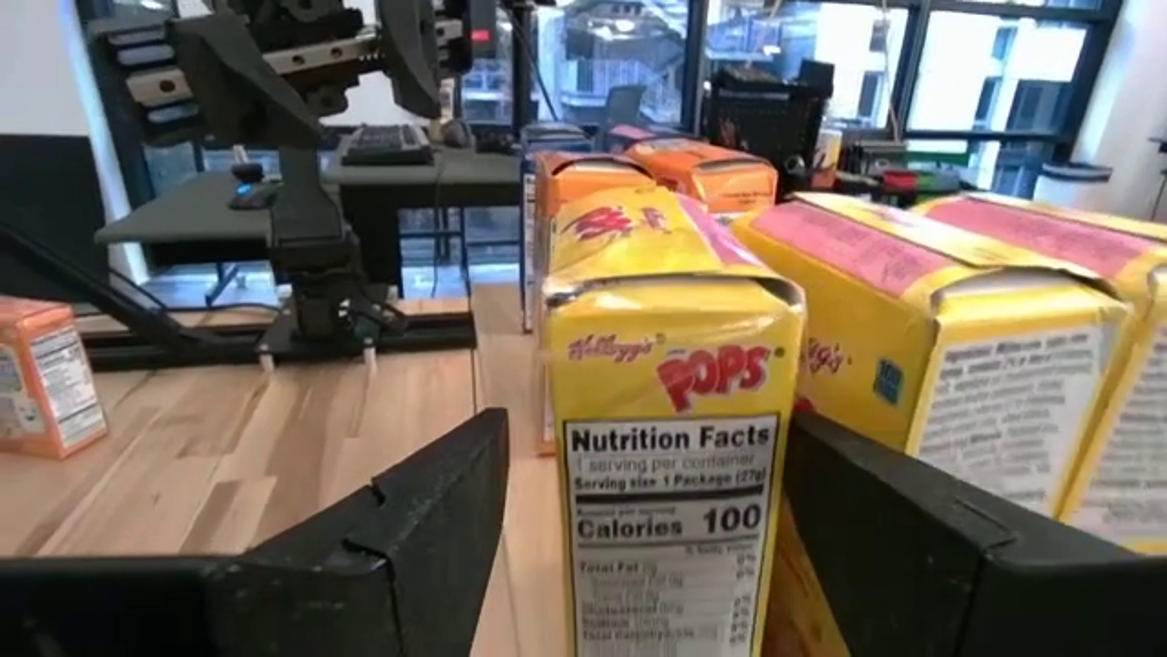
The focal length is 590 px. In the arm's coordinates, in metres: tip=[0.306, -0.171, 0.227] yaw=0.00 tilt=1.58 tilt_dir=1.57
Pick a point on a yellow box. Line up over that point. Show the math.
Yellow box: pixel (1116, 500)
Spot straight below the gripper: (652, 428)
Error right in the picture ≈ 0.097 m
Error up in the picture ≈ 0.003 m
Picture right, in the arm's axes = (cos(yaw), sin(yaw)) = (cos(0.00), sin(0.00)) = (1.000, 0.000)
Picture up, in the arm's axes = (-sin(yaw), cos(yaw)) = (0.000, 1.000)
Move = error right × picture right + error up × picture up = 0.097 × (1.000, 0.000) + 0.003 × (0.000, 1.000) = (0.097, 0.003) m
New position = tip + move = (0.306, -0.171) + (0.097, 0.003) = (0.403, -0.168) m
Distance to move = √(0.097² + 0.003²) = 0.097 m
Lined up to begin with (within 0.02 m)? 0.097 ≥ 0.02, so no
